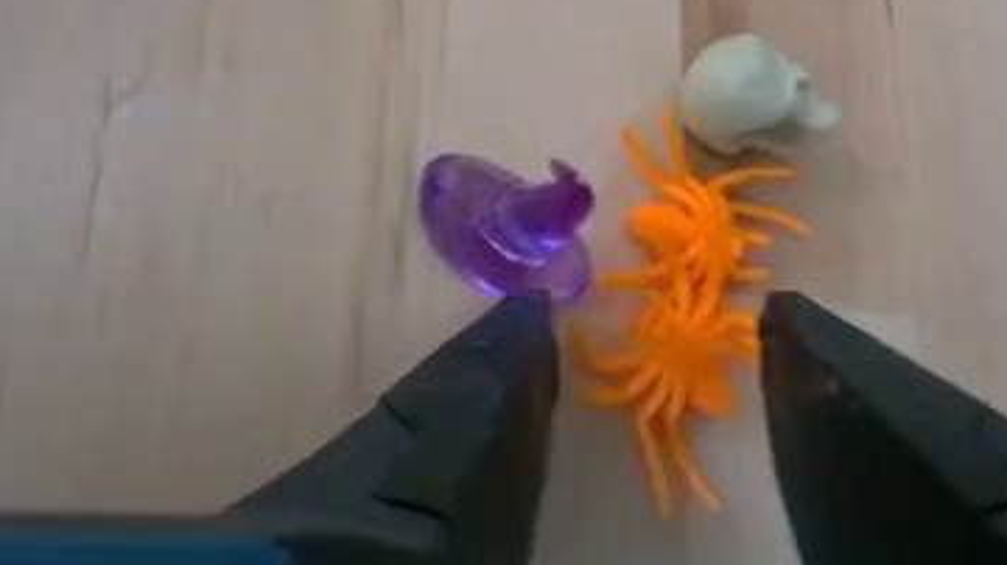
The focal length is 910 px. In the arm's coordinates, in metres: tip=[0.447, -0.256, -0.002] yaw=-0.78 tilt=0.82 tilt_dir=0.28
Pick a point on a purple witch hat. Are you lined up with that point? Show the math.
Purple witch hat: pixel (510, 219)
Where the gripper would land if it went straight down: (631, 347)
Error right in the image ≈ -0.020 m
Error up in the image ≈ 0.013 m
Image right, in the arm's axes = (cos(yaw), sin(yaw)) = (cos(-0.78), sin(-0.78)) = (0.711, -0.703)
Image up, in the arm's axes = (-sin(yaw), cos(yaw)) = (0.703, 0.711)
Move = error right × image right + error up × image up = -0.020 × (0.711, -0.703) + 0.013 × (0.703, 0.711) = (-0.005, 0.023) m
Goal = tip + move = (0.447, -0.256) + (-0.005, 0.023) = (0.442, -0.233) m
Distance to move = √((-0.005)² + 0.023²) = 0.024 m
Lined up (within 0.02 m)? 0.024 ≥ 0.02, so no
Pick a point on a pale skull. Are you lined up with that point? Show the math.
Pale skull: pixel (748, 90)
Where the gripper would land if it went straight down: (631, 347)
Error right in the image ≈ 0.011 m
Error up in the image ≈ 0.033 m
Image right, in the arm's axes = (cos(yaw), sin(yaw)) = (cos(-0.78), sin(-0.78)) = (0.711, -0.703)
Image up, in the arm's axes = (-sin(yaw), cos(yaw)) = (0.703, 0.711)
Move = error right × image right + error up × image up = 0.011 × (0.711, -0.703) + 0.033 × (0.703, 0.711) = (0.031, 0.016) m
Goal = tip + move = (0.447, -0.256) + (0.031, 0.016) = (0.478, -0.240) m
Distance to move = √(0.031² + 0.016²) = 0.035 m
Lined up (within 0.02 m)? 0.035 ≥ 0.02, so no
